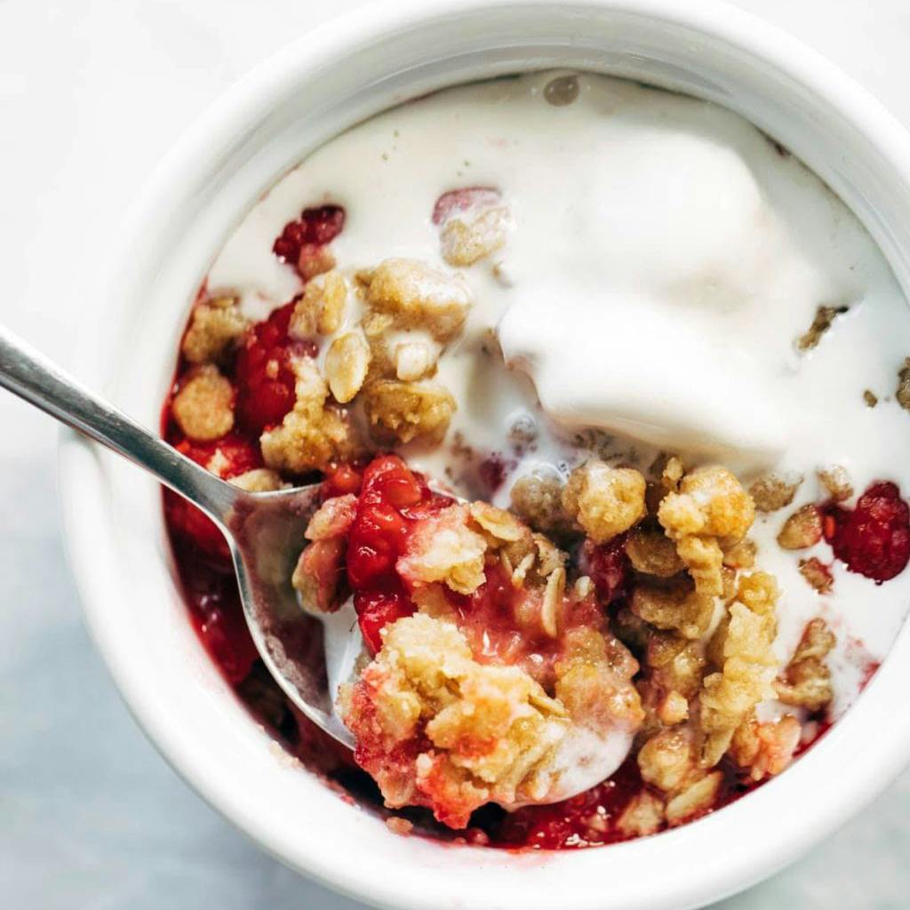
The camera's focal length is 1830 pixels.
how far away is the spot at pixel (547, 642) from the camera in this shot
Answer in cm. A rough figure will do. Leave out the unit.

20

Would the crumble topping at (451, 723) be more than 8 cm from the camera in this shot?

yes

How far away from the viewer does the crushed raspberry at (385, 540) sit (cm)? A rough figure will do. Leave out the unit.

20

